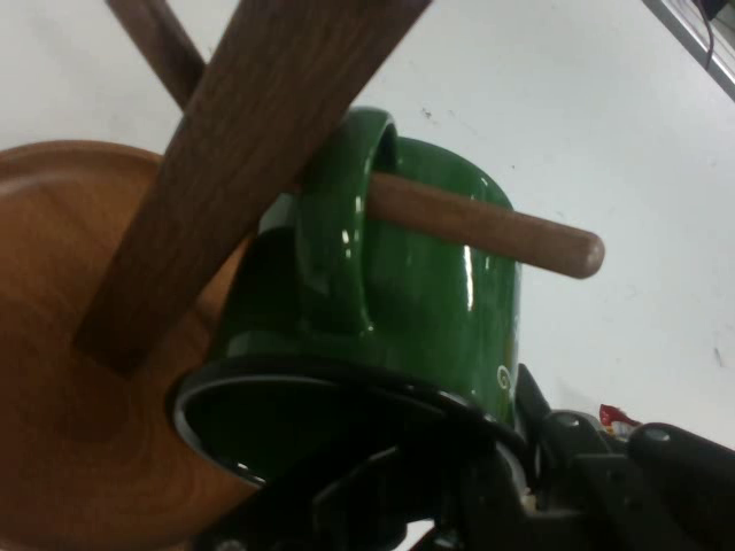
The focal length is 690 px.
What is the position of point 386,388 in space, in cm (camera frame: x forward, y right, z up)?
(13.0, 0.3, -2.1)

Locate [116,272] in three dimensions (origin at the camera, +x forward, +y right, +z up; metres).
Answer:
(0.187, -0.067, 0.001)

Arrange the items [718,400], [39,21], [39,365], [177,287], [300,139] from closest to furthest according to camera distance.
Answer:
[300,139] → [177,287] → [39,365] → [39,21] → [718,400]

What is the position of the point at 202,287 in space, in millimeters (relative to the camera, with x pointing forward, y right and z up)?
(177, -42, -3)

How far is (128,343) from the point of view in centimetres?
21.6

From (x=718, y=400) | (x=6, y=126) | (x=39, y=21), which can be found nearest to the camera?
(x=6, y=126)

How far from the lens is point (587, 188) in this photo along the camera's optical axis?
17.11 inches

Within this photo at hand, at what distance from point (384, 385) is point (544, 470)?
1.40 inches

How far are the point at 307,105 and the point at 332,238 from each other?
2.6cm

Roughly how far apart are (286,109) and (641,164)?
0.41m

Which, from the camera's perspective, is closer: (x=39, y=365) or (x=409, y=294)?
(x=409, y=294)

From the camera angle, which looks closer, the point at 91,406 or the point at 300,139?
the point at 300,139

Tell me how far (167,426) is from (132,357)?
3.0 cm

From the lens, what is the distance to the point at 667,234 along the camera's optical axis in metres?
0.46

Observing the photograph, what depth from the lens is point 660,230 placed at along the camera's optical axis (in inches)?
18.02

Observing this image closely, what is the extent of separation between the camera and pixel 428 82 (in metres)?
0.40

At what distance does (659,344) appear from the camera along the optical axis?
1.337 ft

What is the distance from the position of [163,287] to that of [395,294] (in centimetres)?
7.1

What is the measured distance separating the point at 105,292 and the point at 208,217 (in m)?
0.06

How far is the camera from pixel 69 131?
0.899ft

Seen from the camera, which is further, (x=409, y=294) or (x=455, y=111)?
(x=455, y=111)

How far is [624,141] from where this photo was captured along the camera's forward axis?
47.9cm

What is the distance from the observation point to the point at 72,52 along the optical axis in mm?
289
